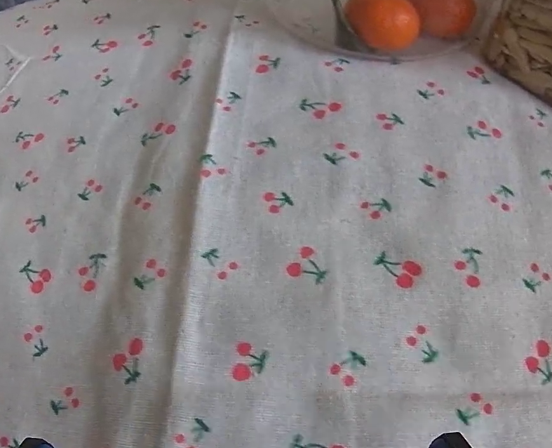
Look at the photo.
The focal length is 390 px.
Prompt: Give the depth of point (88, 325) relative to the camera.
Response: roughly 16.8 cm

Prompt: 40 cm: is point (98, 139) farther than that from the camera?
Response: no

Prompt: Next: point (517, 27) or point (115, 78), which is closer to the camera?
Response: point (517, 27)

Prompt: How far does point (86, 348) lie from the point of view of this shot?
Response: roughly 16.3 cm

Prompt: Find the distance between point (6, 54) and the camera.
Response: roughly 26.2 cm

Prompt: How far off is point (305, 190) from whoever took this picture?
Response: roughly 18.8 cm

